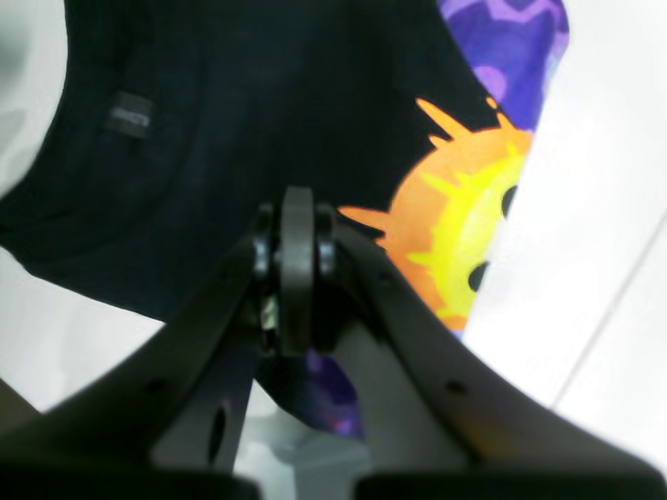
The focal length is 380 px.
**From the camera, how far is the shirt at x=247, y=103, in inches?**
That's 8.9 in.

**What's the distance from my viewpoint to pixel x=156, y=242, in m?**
Depth: 0.236 m.

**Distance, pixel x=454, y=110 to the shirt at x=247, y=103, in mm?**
118 mm

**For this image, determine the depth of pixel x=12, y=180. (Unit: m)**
It's roughly 0.272 m from the lens.

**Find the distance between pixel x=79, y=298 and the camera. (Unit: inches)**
Roughly 9.8 in.

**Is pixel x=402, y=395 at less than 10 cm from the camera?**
yep

